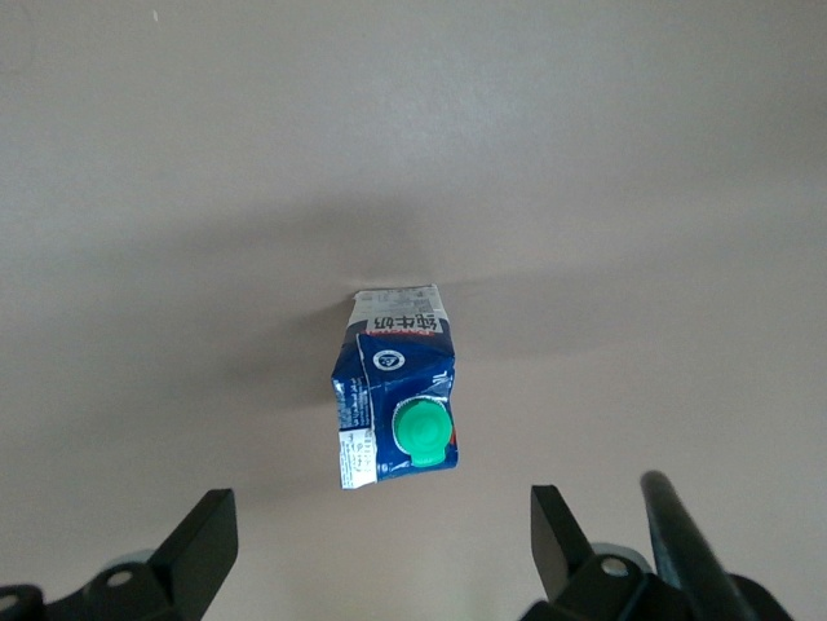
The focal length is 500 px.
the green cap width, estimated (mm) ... 31
